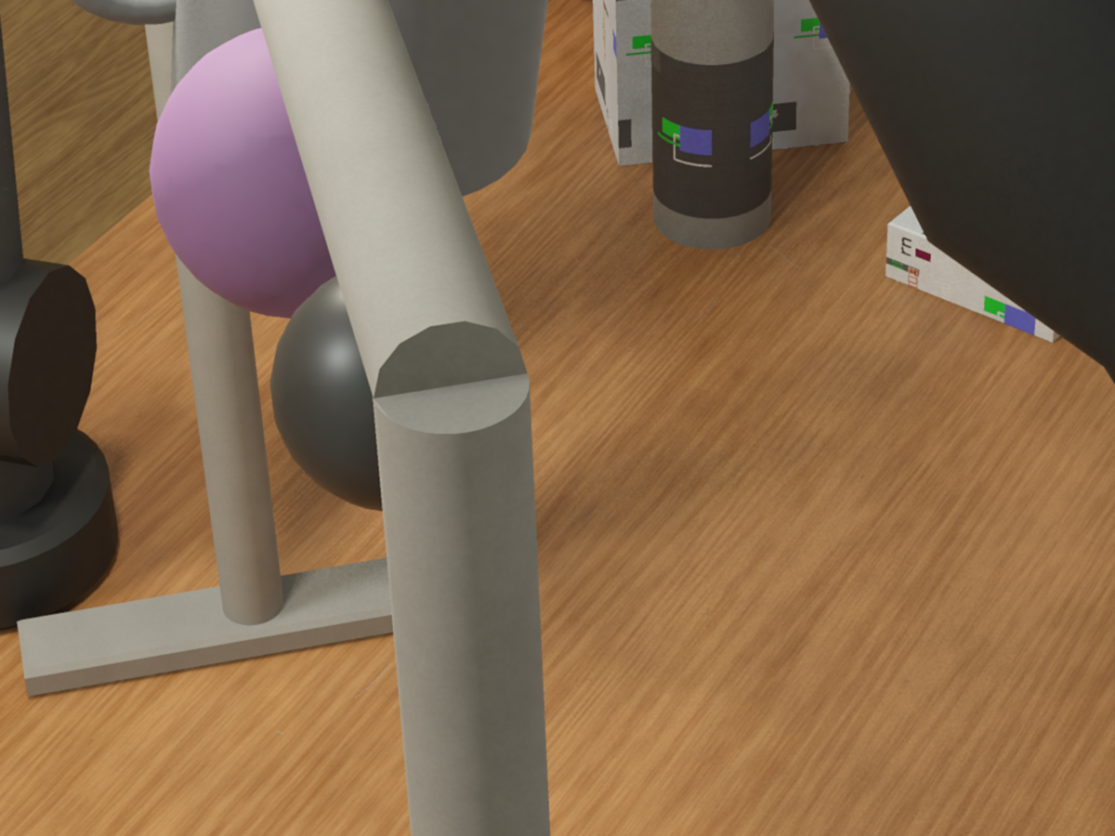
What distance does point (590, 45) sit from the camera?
133.1 centimetres

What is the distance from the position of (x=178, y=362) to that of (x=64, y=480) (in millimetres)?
124

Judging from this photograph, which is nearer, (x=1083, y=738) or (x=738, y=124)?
(x=1083, y=738)

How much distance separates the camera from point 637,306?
3.834ft

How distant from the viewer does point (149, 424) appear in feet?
3.666

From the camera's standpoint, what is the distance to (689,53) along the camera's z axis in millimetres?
1145

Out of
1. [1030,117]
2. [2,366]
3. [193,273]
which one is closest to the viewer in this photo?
[193,273]

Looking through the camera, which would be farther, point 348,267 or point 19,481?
point 19,481

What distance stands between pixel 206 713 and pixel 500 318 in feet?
2.018

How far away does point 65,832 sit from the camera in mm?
947

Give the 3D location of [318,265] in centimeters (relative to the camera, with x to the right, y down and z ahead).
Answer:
(-4.5, -2.9, 55.0)

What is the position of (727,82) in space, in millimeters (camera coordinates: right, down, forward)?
(66, -131, 1151)

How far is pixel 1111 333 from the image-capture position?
797mm

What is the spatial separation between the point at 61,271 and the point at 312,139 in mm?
569

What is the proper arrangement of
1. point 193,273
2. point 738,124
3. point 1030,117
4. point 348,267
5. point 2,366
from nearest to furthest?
point 348,267 → point 193,273 → point 1030,117 → point 2,366 → point 738,124

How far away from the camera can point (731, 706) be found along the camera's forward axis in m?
0.984

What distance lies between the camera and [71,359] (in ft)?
3.300

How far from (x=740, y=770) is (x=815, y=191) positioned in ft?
1.131

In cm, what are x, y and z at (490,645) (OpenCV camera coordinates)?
(-0.9, 3.2, 40.9)

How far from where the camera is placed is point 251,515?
97.8 centimetres

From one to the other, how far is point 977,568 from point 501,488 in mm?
662

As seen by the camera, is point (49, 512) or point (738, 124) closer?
point (49, 512)
